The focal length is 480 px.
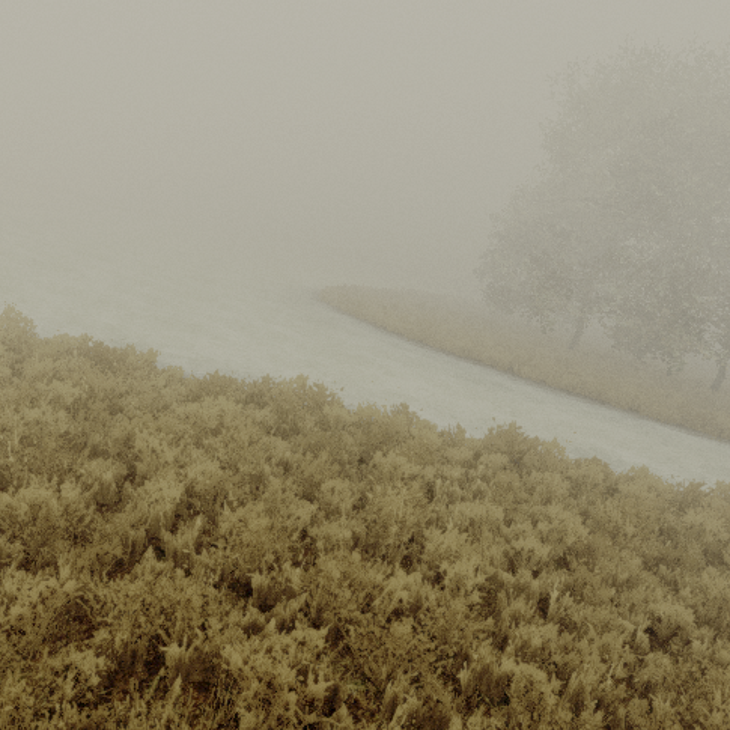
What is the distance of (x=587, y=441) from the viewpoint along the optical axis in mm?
13350

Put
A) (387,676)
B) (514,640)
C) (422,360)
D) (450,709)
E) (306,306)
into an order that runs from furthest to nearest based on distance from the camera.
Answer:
(306,306) → (422,360) → (514,640) → (387,676) → (450,709)

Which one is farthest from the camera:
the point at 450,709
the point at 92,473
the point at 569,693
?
the point at 92,473

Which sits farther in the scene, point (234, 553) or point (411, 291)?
point (411, 291)

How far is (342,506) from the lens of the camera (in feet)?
19.5

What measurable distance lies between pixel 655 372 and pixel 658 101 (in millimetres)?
13634

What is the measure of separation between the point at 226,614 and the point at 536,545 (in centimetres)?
371

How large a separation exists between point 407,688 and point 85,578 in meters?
2.64

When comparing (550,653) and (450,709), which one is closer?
(450,709)

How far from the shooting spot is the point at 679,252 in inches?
958

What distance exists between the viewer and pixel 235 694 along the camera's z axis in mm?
3224

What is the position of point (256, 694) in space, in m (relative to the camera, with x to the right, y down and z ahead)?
(-0.73, 2.20, 3.18)

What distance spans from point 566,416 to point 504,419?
319 centimetres

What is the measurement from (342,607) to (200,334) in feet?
36.7

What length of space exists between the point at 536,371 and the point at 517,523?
12.9 meters

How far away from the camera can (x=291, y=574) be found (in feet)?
14.4

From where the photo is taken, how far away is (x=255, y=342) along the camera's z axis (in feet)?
48.3

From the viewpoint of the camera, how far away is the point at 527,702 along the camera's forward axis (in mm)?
4014

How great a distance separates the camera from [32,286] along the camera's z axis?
14458mm

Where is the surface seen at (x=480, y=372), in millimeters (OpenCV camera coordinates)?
(4242, 272, 18303)

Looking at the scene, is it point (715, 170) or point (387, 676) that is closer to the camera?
point (387, 676)

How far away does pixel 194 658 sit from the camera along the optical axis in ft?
11.3
